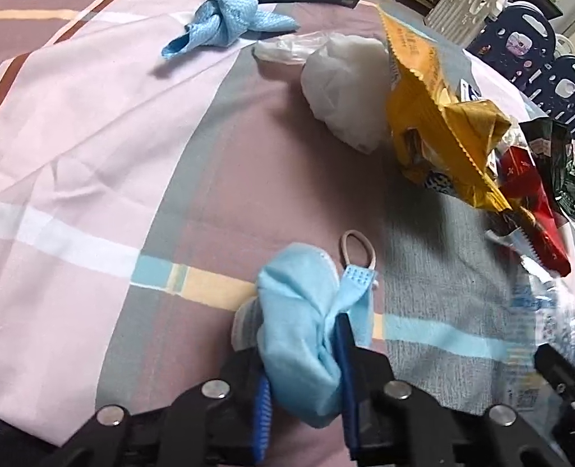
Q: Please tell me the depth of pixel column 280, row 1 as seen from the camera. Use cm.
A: 28 cm
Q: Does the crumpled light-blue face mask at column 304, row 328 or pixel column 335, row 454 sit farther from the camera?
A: pixel column 335, row 454
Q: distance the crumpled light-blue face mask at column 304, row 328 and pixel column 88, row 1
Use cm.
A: 32 cm
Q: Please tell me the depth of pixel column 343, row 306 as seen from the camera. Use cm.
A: 11 cm
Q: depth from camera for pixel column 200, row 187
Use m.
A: 0.17 m
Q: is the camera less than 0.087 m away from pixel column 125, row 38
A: nope
